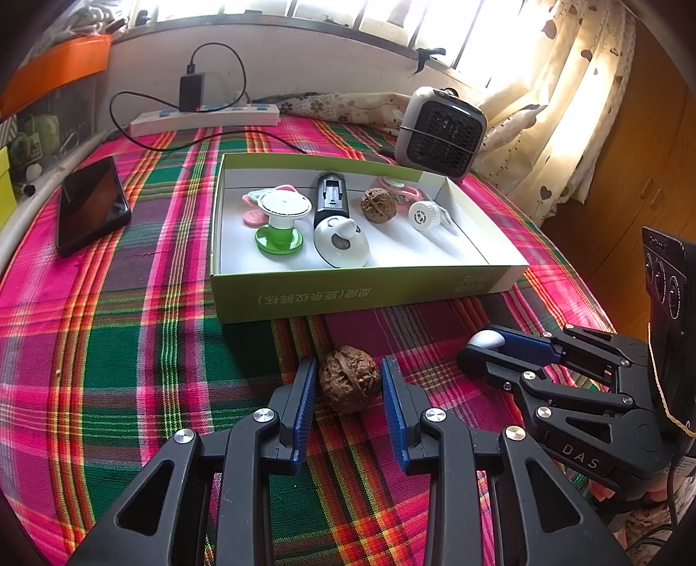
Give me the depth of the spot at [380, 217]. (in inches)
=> Approximately 9in
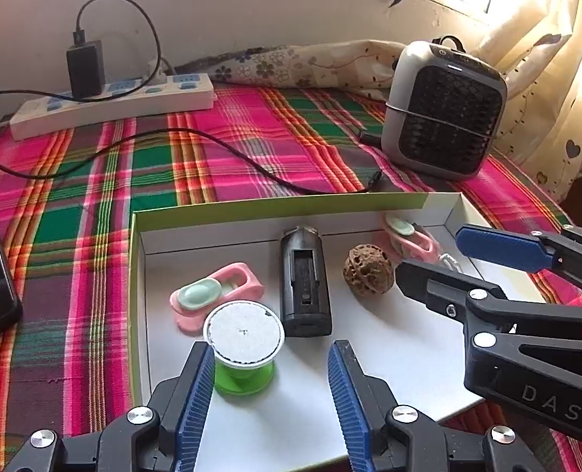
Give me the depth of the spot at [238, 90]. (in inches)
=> Approximately 17in
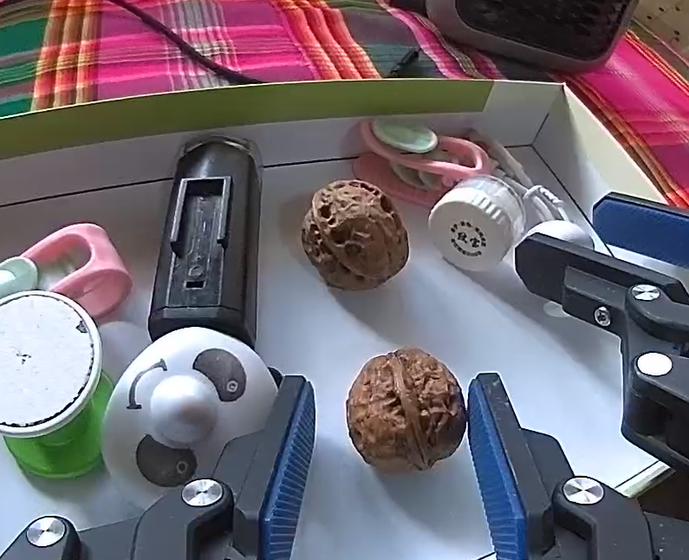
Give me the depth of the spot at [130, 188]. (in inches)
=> Approximately 7in
